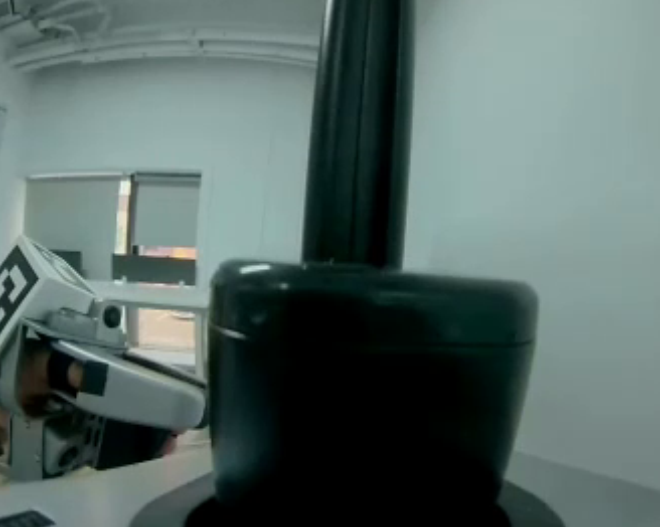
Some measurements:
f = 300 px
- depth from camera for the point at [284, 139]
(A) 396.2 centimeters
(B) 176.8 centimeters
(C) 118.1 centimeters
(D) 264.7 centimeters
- D
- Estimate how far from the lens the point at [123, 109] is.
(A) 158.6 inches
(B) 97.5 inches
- B
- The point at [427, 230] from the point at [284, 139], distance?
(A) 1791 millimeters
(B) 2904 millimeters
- A
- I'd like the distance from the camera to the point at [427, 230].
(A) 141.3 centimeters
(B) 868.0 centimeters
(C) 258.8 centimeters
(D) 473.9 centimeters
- A
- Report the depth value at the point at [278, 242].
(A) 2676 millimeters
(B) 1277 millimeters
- A
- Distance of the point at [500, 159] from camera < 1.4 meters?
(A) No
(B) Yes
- B
